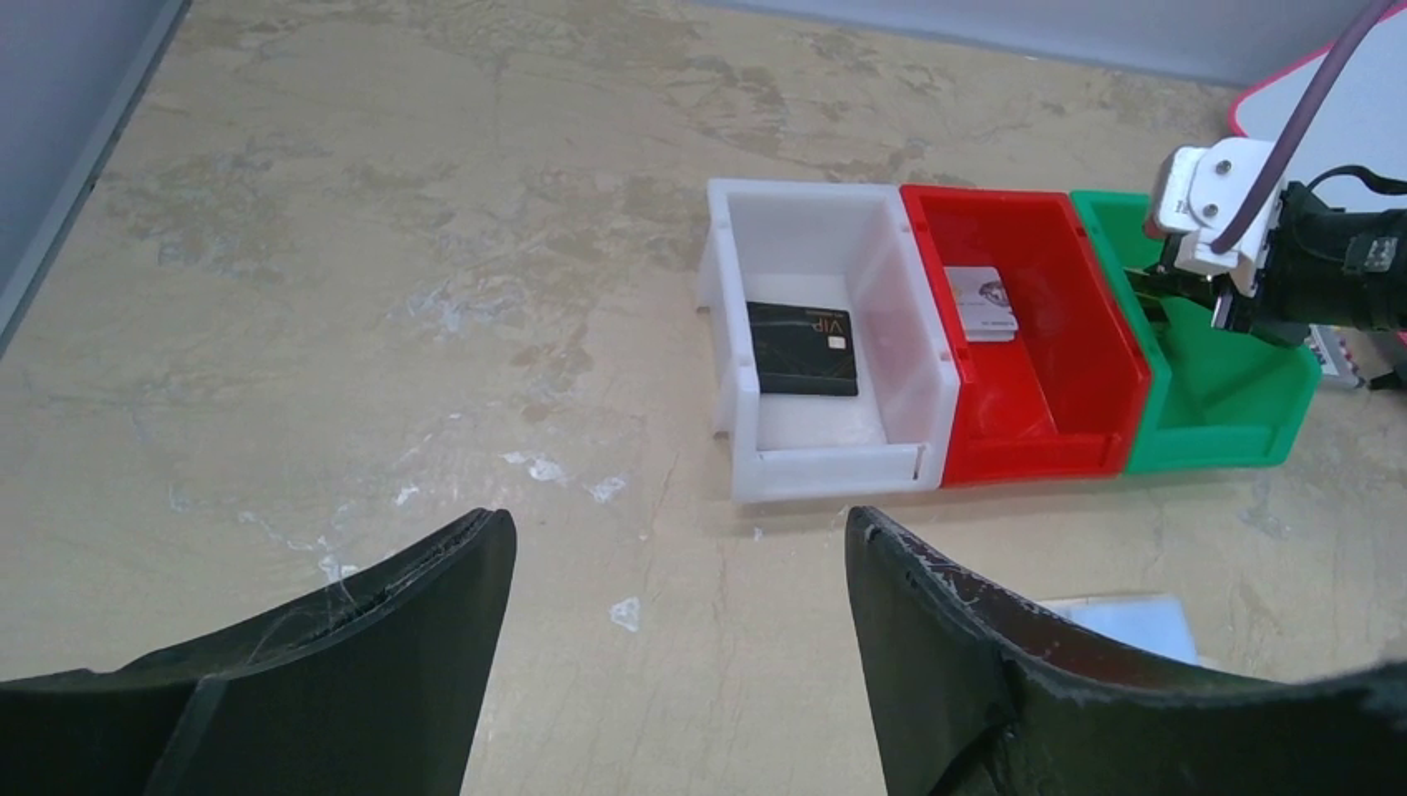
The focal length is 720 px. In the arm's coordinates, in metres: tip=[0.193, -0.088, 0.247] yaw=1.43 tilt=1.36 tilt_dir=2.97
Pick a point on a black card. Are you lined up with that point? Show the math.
Black card: at (803, 344)
Going straight down, the gripper lands at: (619, 693)
Error right in the image ≈ 0.101 m
Error up in the image ≈ 0.210 m
Image right, in the arm's axes = (cos(yaw), sin(yaw)) = (cos(1.43), sin(1.43)) = (0.140, 0.990)
Image up, in the arm's axes = (-sin(yaw), cos(yaw)) = (-0.990, 0.140)
Move = error right · image right + error up · image up = 0.101 · (0.140, 0.990) + 0.210 · (-0.990, 0.140) = (-0.194, 0.129) m
Target = tip + move = (0.193, -0.088) + (-0.194, 0.129) = (-0.001, 0.041) m
Length of the move = √((-0.194)² + 0.129²) = 0.233 m
Lined up (within 0.02 m)? 0.233 ≥ 0.02, so no
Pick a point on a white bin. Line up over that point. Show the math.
White bin: at (808, 247)
Going straight down, the gripper lands at: (619, 693)
Error right in the image ≈ 0.100 m
Error up in the image ≈ 0.265 m
Image right, in the arm's axes = (cos(yaw), sin(yaw)) = (cos(1.43), sin(1.43)) = (0.140, 0.990)
Image up, in the arm's axes = (-sin(yaw), cos(yaw)) = (-0.990, 0.140)
Move = error right · image right + error up · image up = 0.100 · (0.140, 0.990) + 0.265 · (-0.990, 0.140) = (-0.248, 0.136) m
Target = tip + move = (0.193, -0.088) + (-0.248, 0.136) = (-0.055, 0.048) m
Length of the move = √((-0.248)² + 0.136²) = 0.283 m
Lined up already (within 0.02 m)? 0.283 ≥ 0.02, so no
